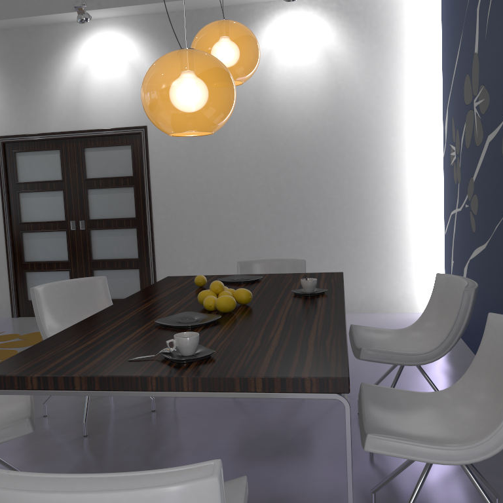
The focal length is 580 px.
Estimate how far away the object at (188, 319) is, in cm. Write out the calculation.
Opposite edges: (156, 319), (217, 319)
Actual size ≈ 24.7 cm
Size in the image = 217 − 156 = 61 px
Depth = focal length × actual size / size in the image = 580 × 24.7 / 61 = 234.9 cm
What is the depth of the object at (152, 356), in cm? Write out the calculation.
Opposite edges: (129, 361), (174, 348)
Actual size ≈ 15.1 cm
Size in the image = √((174 − 129)² + (361 − 348)²) = 47 px
Depth = focal length × actual size / size in the image = 580 × 15.1 / 47 = 186.3 cm
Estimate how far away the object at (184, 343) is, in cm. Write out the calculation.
Opposite edges: (166, 343), (198, 343)
Actual size ≈ 10.3 cm
Size in the image = 198 − 166 = 32 px
Depth = focal length × actual size / size in the image = 580 × 10.3 / 32 = 186.7 cm
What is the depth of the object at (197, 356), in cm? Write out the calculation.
Opposite edges: (167, 359), (212, 349)
Actual size ≈ 14.8 cm
Size in the image = √((212 − 167)² + (359 − 349)²) = 46 px
Depth = focal length × actual size / size in the image = 580 × 14.8 / 46 = 186.6 cm
